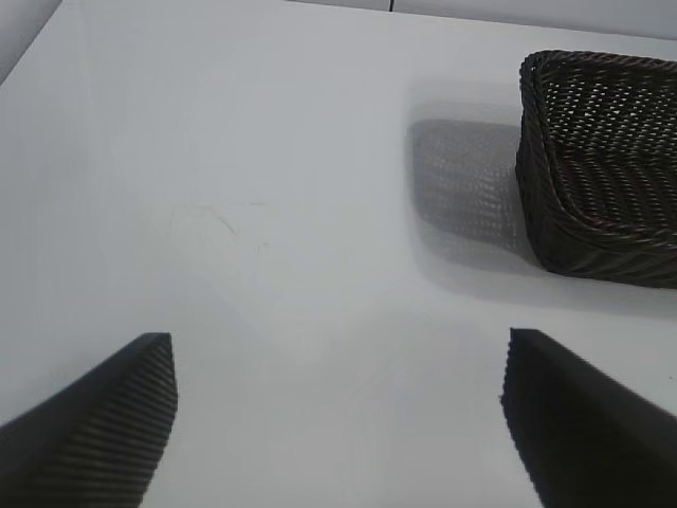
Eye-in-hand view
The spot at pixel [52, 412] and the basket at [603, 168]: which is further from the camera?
basket at [603, 168]
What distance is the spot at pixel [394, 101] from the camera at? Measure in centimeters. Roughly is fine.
57
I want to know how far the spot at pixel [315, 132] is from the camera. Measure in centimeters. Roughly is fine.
52
